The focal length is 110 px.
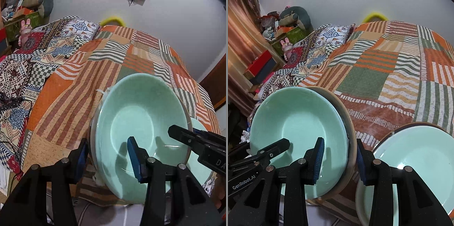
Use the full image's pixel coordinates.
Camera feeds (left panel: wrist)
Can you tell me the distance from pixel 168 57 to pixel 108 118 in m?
0.66

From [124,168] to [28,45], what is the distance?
2.601 feet

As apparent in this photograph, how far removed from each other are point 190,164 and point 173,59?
2.096ft

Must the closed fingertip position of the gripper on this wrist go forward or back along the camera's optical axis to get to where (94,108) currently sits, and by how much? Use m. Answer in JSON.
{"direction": "forward", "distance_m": 0.082}

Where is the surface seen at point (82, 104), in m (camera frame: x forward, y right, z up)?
(0.225, -0.067, 0.019)

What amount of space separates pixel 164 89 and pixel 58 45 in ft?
1.90

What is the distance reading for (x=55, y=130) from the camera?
0.18 metres

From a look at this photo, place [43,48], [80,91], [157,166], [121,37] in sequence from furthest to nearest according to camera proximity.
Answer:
[121,37] → [43,48] → [80,91] → [157,166]

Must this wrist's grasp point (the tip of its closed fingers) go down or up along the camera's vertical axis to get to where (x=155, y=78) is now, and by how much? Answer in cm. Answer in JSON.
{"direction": "up", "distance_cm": 7.7}

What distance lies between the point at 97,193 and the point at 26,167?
134 millimetres

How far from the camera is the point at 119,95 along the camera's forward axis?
0.12 m

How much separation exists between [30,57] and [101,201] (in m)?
0.58

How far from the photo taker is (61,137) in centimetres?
17.0

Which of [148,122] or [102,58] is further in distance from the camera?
[102,58]

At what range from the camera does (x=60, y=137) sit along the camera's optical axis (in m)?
0.17

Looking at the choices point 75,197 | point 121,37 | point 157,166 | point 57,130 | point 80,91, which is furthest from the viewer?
point 121,37

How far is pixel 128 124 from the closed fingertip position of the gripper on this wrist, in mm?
33

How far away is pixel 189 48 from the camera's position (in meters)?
1.22

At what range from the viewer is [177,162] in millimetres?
123

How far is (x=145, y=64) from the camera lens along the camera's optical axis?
0.35 metres

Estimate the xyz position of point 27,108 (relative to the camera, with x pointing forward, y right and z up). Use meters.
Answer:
(0.309, -0.319, 0.016)

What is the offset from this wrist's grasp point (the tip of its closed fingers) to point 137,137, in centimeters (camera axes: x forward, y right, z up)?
(1.2, 3.9, 0.1)

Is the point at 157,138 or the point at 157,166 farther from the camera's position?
the point at 157,138

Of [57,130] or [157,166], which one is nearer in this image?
[157,166]

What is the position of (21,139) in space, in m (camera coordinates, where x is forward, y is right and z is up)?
(0.223, -0.270, -0.078)

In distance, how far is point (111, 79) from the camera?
27.0 centimetres

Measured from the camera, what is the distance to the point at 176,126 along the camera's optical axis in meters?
0.12
